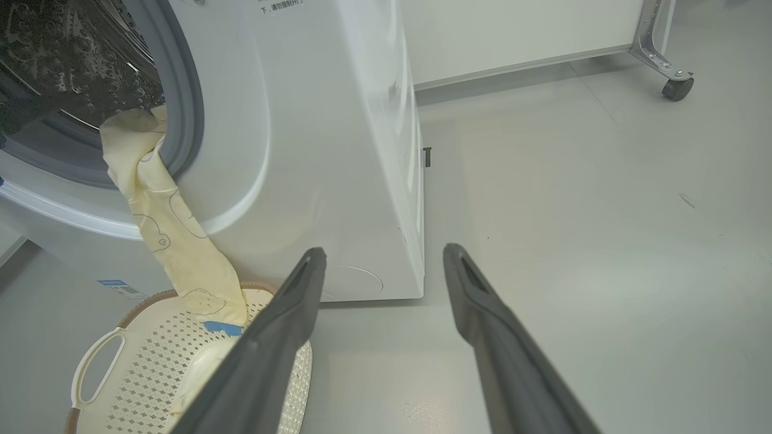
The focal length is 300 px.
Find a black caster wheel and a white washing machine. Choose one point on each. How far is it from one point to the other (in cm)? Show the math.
Black caster wheel: at (677, 89), depth ≈ 64.9 cm
White washing machine: at (280, 73), depth ≈ 21.7 cm
Difference across the image ≈ 77.5 cm
Depth difference = 64.9 - 21.7 = 43.2 cm
Distance = √(difference across the image² + depth difference²) = √(77.5² + 43.2²) = 88.7 cm
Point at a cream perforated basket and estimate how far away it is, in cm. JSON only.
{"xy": [161, 335], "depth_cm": 47.7}
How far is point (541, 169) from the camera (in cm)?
62.8
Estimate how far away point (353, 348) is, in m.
0.468
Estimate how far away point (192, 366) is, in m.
0.512
